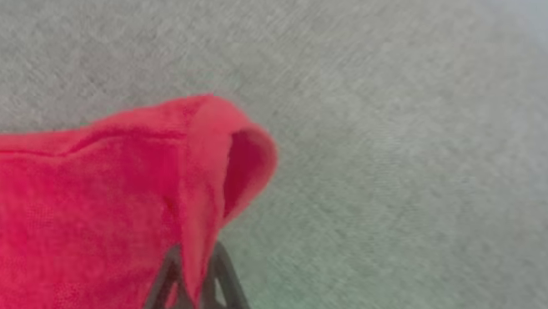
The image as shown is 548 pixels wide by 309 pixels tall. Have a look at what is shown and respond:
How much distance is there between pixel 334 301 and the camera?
142 mm

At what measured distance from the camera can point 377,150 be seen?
157 mm

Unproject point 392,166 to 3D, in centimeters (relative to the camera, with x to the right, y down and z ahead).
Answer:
(4.1, 0.5, 15.8)

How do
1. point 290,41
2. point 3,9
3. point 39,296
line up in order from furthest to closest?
1. point 290,41
2. point 3,9
3. point 39,296

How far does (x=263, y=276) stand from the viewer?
13.5 cm

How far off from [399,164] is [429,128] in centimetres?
2.0

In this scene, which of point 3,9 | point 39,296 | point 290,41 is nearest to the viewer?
point 39,296

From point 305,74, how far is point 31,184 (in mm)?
99

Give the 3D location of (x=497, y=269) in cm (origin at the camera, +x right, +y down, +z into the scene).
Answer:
(8.0, 4.2, 16.6)

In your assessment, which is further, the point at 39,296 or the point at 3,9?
the point at 3,9

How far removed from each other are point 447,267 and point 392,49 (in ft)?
0.268

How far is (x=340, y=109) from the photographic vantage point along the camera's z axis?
15.5 centimetres

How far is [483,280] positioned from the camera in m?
0.163

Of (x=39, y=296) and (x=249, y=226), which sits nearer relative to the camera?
(x=39, y=296)

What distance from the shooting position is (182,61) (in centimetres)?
13.9

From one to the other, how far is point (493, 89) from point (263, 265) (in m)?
0.115

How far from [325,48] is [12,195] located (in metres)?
0.117

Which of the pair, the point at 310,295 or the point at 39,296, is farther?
the point at 310,295

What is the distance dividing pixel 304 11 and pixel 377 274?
97mm

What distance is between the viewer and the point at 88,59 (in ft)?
0.420

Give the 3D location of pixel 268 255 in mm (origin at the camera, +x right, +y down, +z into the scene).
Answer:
(-2, 34, 137)

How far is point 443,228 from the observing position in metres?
0.161

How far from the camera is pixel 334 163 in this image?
0.494 feet
